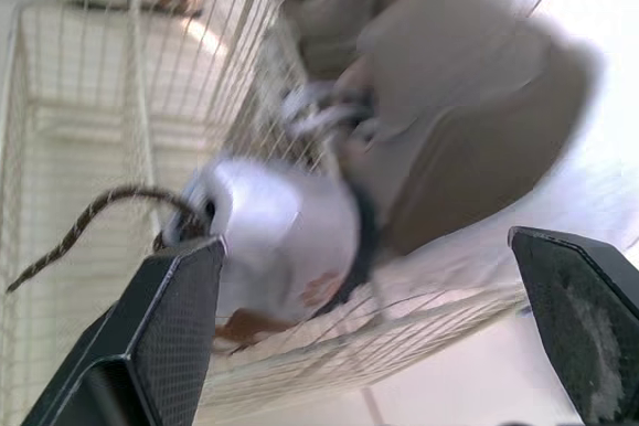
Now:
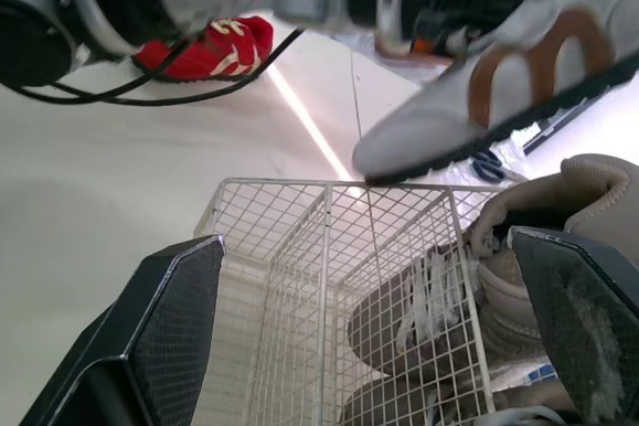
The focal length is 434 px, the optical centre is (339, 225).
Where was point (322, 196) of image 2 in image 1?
[131, 3]
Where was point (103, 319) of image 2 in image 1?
on the gripper
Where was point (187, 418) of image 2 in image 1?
on the gripper
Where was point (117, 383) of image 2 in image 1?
on the gripper
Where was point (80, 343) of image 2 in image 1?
on the gripper
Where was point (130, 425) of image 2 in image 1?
on the gripper
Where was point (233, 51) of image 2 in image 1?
out of view
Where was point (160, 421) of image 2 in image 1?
on the gripper
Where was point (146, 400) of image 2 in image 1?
on the gripper
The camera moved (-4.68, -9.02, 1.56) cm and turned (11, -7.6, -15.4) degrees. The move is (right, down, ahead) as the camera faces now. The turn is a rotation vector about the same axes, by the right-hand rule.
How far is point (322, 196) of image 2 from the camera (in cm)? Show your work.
Same point in image 1: (131, 3)
Lens distortion: small
Without the rotation = (131, 3) rotated by (-11, 7.6, 15.4) degrees = (258, 73)
Parallax in y = 73 − 196 = -123 px
Pixels from centre = 73 − 225 = -152 px
Depth = (focal length × move down − pixels from centre × move ahead) ÷ parallax = (434 × (-9.02) − (-152) × 1.56) ÷ (-123) = (-3914.68 − (-237.12)) ÷ (-123) = -3677.56 ÷ (-123) = 29.9 cm
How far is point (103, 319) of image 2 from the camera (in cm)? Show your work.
Same point in image 1: it moves with the camera, so can't triangulate
Estimated depth ≈ 6.3 cm
